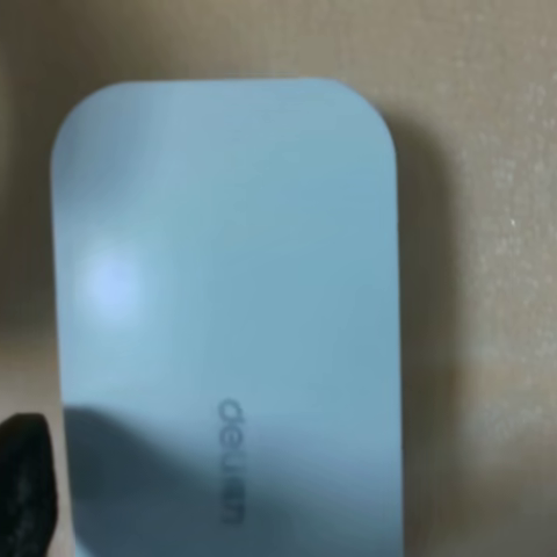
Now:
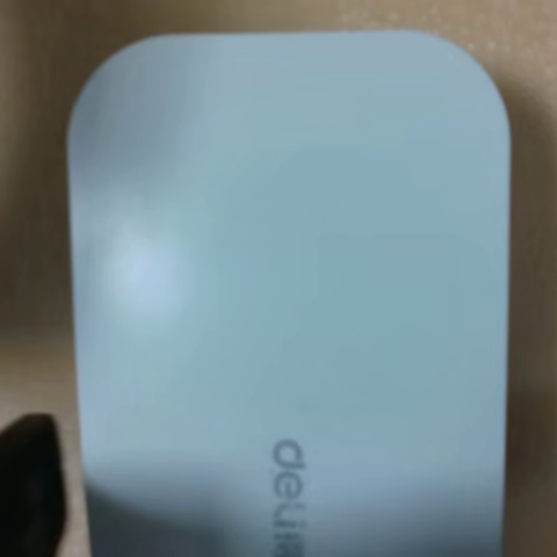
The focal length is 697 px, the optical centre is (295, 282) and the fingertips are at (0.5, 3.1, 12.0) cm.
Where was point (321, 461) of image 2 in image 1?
[256, 418]
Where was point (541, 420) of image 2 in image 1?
[441, 390]
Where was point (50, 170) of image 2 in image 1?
[34, 191]
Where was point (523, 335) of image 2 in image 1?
[425, 321]
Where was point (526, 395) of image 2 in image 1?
[430, 369]
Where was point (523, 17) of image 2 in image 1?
[414, 65]
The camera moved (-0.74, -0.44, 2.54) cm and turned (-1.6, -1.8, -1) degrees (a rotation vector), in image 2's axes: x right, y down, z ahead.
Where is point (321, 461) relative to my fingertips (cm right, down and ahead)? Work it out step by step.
Same point in image 1: (256, 418)
Lens distortion: small
With the camera's turn undone = (256, 418) rotated by (1.6, 1.8, 1) degrees = (276, 397)
Parallax in y = 397 − 461 = -64 px
Pixels from centre = 397 − 282 = 115 px
Depth = (focal length × move down − pixels from centre × move ahead) / parallax = (697 × (-0.44) − 115 × 2.54) / (-64) = (-306.68 − 292.1) / (-64) = -598.78 / (-64) = 9.4 cm
Right of the camera = (x − centre x) × depth / focal length = (321 − 295) × 9.4 / 697 = 0.4 cm
Down from the camera = (y − centre y) × depth / focal length = (461 − 282) × 9.4 / 697 = 2.4 cm
From the fingertips = (right, down, depth) − fingertips = (0.4, 2.4, 9.4) − (0.5, 3.1, 12.0) = (-0.1, -0.7, -2.6) cm
Would closing now pinch that exact spot? maybe
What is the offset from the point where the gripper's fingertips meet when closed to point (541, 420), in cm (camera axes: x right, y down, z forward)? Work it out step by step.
Same point in image 1: (441, 390)
Lens distortion: small
With the camera's turn undone = (441, 390) rotated by (1.6, 1.8, 1) degrees = (462, 374)
Parallax in x = 462 − 541 = -79 px
Pixels from centre = 462 − 295 = 167 px
Depth = (focal length × move right − pixels from centre × move ahead) / parallax = (697 × (-0.74) − 167 × 2.54) / (-79) = (-515.78 − 424.18) / (-79) = -939.96 / (-79) = 11.9 cm
Right of the camera = (x − centre x) × depth / focal length = (541 − 295) × 11.9 / 697 = 4.2 cm
Down from the camera = (y − centre y) × depth / focal length = (420 − 282) × 11.9 / 697 = 2.4 cm
From the fingertips = (right, down, depth) − fingertips = (4.2, 2.4, 11.9) − (0.5, 3.1, 12.0) = (3.7, -0.7, -0.1) cm
Would closing now pinch that exact spot? maybe
